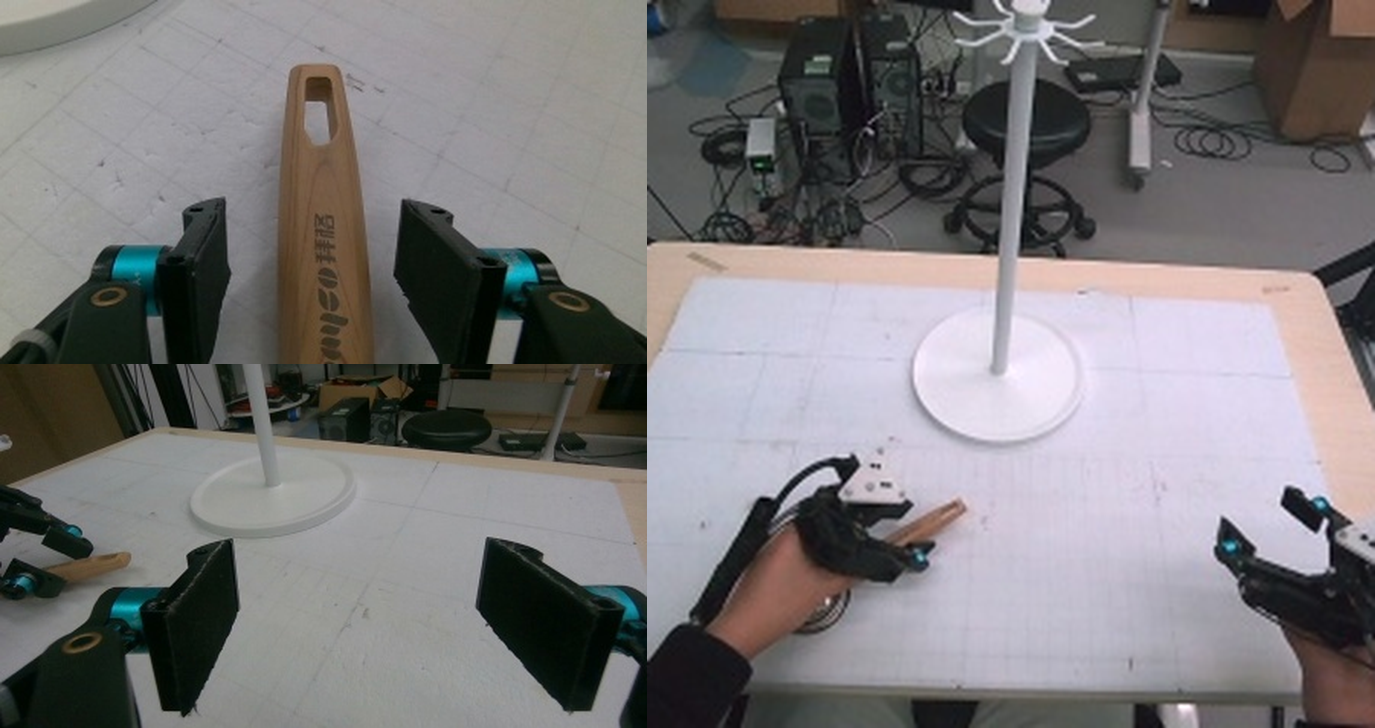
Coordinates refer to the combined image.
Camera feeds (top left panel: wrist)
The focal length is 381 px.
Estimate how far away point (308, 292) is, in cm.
9.0
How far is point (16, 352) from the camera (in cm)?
6.1
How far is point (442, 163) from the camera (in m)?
0.130
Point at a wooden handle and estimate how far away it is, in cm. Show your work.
Position in the image: (324, 263)
Edges: (278, 244), (366, 241)
Size in the image = sqrt((366 - 278)**2 + (244 - 241)**2) = 88 px
Physical size ~ 2.2 cm
Distance from the camera = focal length * physical size / size in the image = 381 * 2.2 / 88 = 9.5 cm
